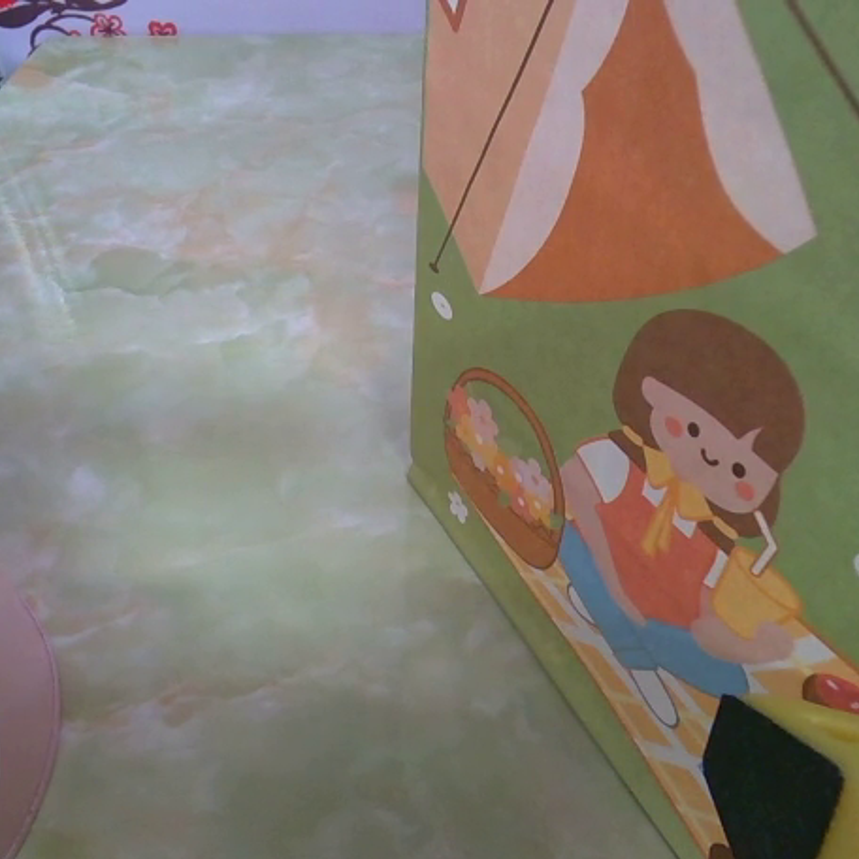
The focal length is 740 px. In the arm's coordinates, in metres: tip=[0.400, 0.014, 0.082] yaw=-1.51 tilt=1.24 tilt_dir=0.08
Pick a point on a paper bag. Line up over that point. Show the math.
Paper bag: pixel (641, 377)
Spot straight below the gripper: (362, 832)
Offset right in the image ≈ 0.041 m
Offset up in the image ≈ 0.036 m
Image right, in the arm's axes = (cos(yaw), sin(yaw)) = (cos(-1.51), sin(-1.51)) = (0.061, -0.998)
Image up, in the arm's axes = (-sin(yaw), cos(yaw)) = (0.998, 0.061)
Move = offset right × image right + offset up × image up = 0.041 × (0.061, -0.998) + 0.036 × (0.998, 0.061) = (0.038, -0.039) m
Goal = tip + move = (0.400, 0.014) + (0.038, -0.039) = (0.438, -0.025) m
Distance to move = √(0.038² + (-0.039)²) = 0.054 m
Already lined up (within 0.02 m)? 0.054 ≥ 0.02, so no
